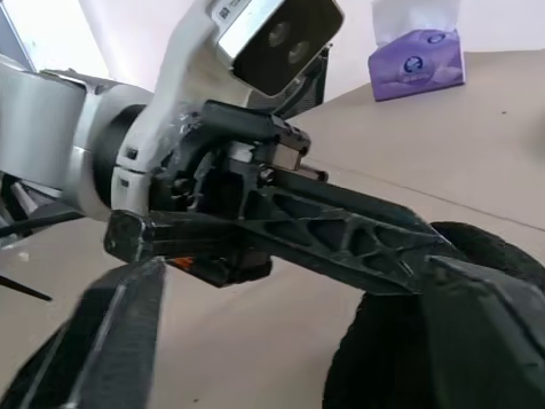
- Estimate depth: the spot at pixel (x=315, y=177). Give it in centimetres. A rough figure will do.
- 17 centimetres
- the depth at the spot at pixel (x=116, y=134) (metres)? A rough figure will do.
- 0.17 metres
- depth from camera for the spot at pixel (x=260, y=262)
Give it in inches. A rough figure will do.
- 6 inches
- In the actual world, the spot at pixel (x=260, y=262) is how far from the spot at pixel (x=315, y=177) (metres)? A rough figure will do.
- 0.04 metres
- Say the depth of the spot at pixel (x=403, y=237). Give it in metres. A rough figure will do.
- 0.12 metres
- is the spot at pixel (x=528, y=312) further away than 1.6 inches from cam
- yes
